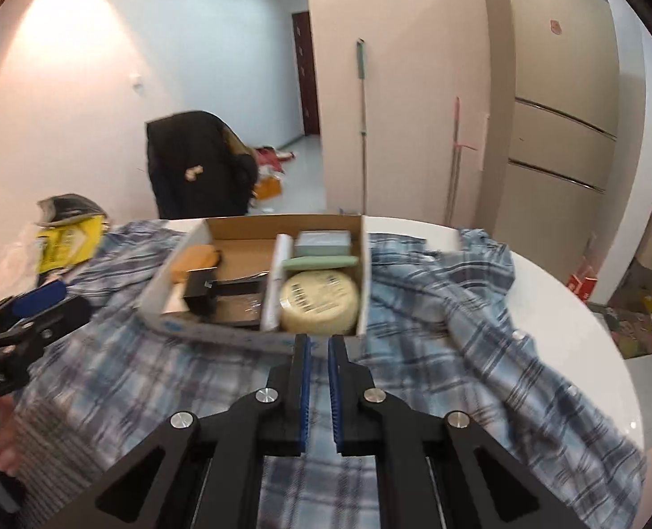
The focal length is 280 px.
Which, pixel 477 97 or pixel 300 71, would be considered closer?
pixel 477 97

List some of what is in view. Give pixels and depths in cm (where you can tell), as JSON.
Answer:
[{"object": "round white table", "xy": [583, 331]}, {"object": "mop", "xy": [363, 130], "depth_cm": 138.4}, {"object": "tin", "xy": [320, 302], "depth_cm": 23.0}]

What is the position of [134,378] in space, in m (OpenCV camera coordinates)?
(-0.200, 0.119, 0.216)

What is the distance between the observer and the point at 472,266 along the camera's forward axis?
0.291 metres

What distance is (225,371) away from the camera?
0.755ft

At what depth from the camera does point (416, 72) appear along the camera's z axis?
3.597 ft

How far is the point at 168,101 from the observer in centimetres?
163.0

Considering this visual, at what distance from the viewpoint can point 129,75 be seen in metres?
1.185

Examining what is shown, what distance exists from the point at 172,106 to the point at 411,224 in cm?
222.0

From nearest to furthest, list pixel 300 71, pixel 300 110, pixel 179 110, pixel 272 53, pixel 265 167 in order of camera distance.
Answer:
pixel 179 110 → pixel 265 167 → pixel 272 53 → pixel 300 71 → pixel 300 110

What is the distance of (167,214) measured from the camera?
1410mm

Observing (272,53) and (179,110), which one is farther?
(272,53)

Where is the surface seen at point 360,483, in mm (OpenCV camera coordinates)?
(27, 157, 149)

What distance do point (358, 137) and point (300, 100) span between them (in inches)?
119.81

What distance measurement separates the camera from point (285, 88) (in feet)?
10.789

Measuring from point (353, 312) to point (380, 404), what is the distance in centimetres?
15.9

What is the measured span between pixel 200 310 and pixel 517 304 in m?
0.361

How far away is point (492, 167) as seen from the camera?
1080 millimetres
